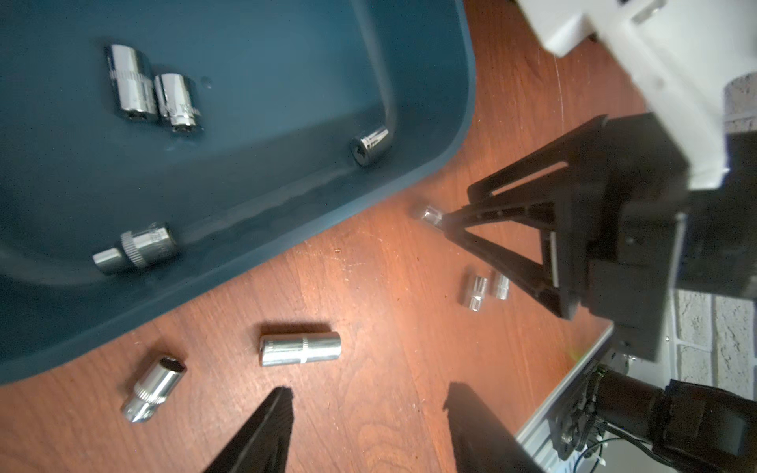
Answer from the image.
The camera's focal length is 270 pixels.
<question>Suppose the wrist-camera picture is spun 180 degrees. Of the short socket at [130, 71] or the silver socket at [298, 349], which ends up closer to the image's top?
a: the short socket
b: the silver socket</question>
<answer>b</answer>
<question>If the photo is revealed on screen with a downward wipe, which of the silver socket at [298, 349] or the short socket at [130, 71] shows up first?
a: the silver socket
b: the short socket</question>
<answer>b</answer>
